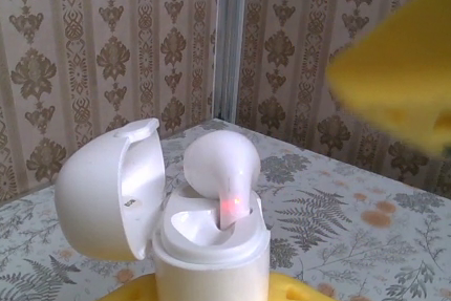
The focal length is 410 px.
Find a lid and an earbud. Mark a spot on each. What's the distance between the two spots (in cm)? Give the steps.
Lid: pixel (109, 188), depth ≈ 6.3 cm
Earbud: pixel (220, 162), depth ≈ 8.0 cm
Offset across the image ≈ 1.8 cm
Depth offset = 8.0 - 6.3 = 1.7 cm
Total distance = √(offset across the image² + depth offset²) = √(1.8² + 1.7²) = 2.5 cm
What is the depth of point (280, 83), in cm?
83.7
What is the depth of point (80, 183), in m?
0.064
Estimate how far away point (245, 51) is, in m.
0.870
